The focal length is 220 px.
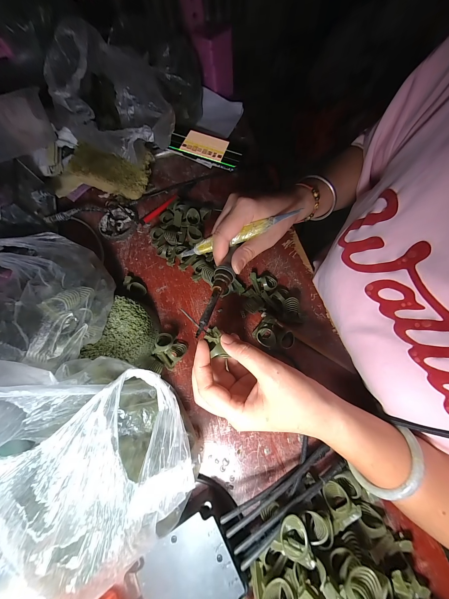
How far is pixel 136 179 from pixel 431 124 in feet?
1.323

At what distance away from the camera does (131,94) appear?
345 mm

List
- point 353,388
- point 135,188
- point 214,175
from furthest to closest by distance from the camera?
point 214,175 → point 135,188 → point 353,388

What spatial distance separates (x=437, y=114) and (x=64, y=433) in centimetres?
40.2

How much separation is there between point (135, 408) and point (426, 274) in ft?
0.973

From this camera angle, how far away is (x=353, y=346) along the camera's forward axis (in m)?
0.229

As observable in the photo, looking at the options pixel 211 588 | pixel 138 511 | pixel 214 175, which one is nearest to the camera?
pixel 138 511

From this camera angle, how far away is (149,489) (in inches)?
6.33

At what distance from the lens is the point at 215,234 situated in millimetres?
243

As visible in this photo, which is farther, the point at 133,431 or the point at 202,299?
the point at 202,299

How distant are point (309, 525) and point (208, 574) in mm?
103

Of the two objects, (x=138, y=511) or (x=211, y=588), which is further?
(x=211, y=588)

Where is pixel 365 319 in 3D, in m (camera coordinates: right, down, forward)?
(0.140, 0.019, 0.214)

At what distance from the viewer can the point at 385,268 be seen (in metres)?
0.193

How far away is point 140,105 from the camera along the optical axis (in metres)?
0.352

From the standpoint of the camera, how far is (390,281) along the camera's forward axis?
0.191 metres

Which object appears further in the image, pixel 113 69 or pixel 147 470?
pixel 113 69

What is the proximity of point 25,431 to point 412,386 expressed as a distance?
0.326 m

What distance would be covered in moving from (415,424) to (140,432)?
264mm

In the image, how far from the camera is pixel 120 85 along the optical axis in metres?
0.339

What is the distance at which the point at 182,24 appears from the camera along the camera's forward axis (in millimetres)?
471

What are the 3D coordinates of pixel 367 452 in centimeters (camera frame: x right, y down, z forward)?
(12.0, 12.8, 18.1)

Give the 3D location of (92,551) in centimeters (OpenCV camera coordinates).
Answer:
(-9.8, 18.6, 15.9)
